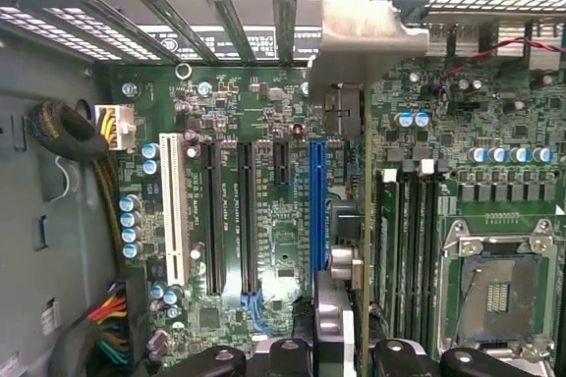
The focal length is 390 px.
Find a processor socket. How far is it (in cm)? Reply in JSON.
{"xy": [495, 293], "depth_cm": 24.6}
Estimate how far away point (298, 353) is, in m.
0.102
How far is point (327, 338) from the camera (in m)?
0.112
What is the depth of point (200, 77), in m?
0.218
